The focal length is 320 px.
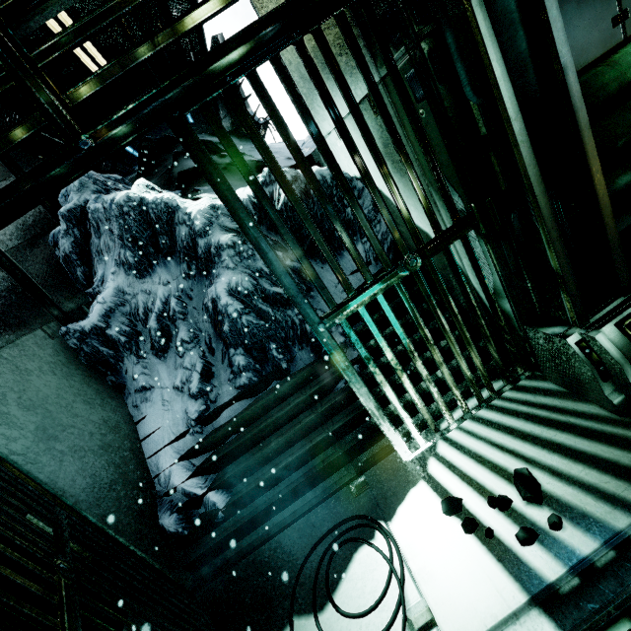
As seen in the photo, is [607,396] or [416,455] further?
[416,455]

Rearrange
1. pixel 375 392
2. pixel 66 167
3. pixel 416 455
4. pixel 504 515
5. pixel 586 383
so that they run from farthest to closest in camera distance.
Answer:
pixel 375 392 → pixel 416 455 → pixel 586 383 → pixel 504 515 → pixel 66 167

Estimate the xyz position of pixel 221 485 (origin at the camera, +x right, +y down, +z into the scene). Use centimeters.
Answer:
(-92, 166, 309)

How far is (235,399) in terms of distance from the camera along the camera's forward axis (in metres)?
3.36

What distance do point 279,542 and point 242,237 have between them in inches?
113

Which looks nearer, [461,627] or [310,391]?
[461,627]

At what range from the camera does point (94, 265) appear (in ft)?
13.2

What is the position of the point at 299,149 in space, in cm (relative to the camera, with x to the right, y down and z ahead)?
(-9, -96, 183)

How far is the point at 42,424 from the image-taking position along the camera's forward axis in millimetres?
2555

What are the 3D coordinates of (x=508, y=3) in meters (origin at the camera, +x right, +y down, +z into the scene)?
(0.94, -1.52, 1.53)

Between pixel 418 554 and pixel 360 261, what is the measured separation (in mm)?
1989

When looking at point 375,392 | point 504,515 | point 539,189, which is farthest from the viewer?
point 375,392

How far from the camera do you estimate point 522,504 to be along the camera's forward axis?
201 cm

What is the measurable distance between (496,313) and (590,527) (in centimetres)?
139

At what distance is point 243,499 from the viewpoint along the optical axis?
118 inches

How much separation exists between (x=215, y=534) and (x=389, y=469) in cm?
176

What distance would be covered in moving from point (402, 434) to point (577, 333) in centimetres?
157

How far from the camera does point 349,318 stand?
3.40 metres

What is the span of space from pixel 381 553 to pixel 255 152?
7993 mm

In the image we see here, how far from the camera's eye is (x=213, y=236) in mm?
3191

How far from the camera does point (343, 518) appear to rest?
8.57ft

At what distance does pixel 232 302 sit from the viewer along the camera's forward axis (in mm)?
3031

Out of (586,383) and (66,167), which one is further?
(586,383)
